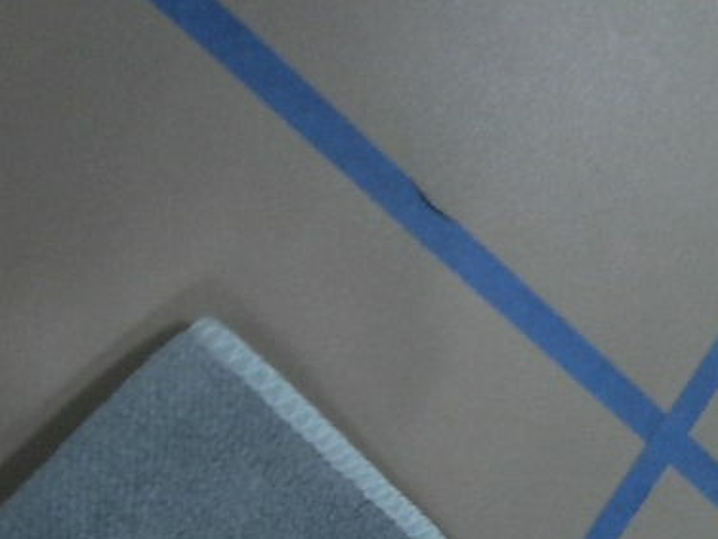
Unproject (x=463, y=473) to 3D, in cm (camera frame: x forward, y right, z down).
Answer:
(22.3, 2.7, 5.2)

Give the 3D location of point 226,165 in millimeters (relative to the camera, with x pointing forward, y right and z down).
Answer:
(198, -29, -23)

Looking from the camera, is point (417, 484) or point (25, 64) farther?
point (417, 484)

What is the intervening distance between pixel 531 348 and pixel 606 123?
0.061 metres

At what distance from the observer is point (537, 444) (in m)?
0.231

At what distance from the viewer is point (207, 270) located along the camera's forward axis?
0.647 ft

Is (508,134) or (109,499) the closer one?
(109,499)

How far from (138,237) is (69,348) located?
2.8cm

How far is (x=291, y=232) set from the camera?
20.4 centimetres

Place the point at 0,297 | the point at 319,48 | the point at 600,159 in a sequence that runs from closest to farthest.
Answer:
the point at 0,297
the point at 319,48
the point at 600,159

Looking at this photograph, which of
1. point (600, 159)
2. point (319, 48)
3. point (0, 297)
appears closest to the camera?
point (0, 297)

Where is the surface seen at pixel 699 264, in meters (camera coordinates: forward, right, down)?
(0.247, 0.094, -0.001)

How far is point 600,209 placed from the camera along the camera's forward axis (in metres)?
0.234

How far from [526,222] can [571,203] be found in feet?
0.047

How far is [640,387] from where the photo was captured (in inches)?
9.52

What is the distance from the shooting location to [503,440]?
227 mm

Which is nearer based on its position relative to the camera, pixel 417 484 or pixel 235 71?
pixel 235 71

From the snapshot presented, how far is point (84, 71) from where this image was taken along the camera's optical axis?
186mm

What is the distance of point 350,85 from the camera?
0.208m

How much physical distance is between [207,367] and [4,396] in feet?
0.139

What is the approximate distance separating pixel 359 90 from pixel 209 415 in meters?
0.082

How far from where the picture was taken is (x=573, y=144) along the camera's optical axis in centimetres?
23.0

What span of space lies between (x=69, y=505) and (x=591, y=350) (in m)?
0.136
